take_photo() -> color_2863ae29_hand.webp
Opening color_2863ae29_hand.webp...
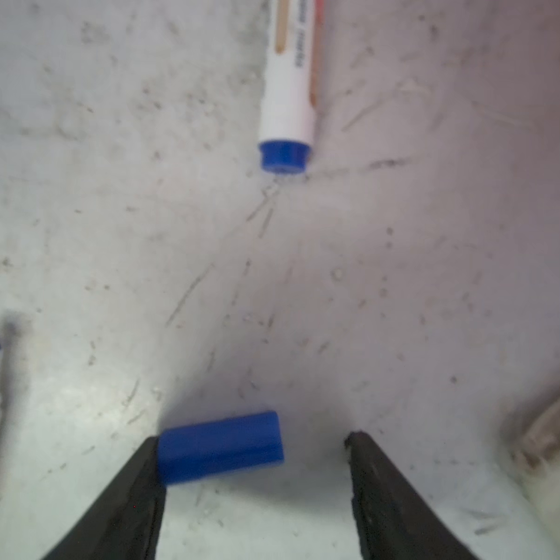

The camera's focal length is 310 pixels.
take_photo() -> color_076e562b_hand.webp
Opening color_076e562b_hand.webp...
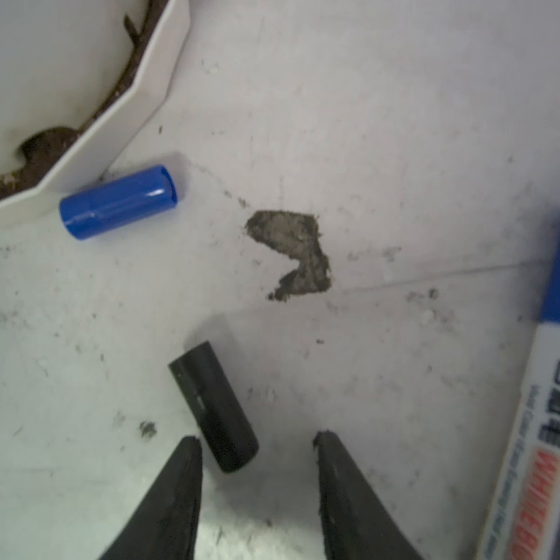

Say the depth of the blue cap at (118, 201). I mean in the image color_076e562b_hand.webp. About 9.7cm
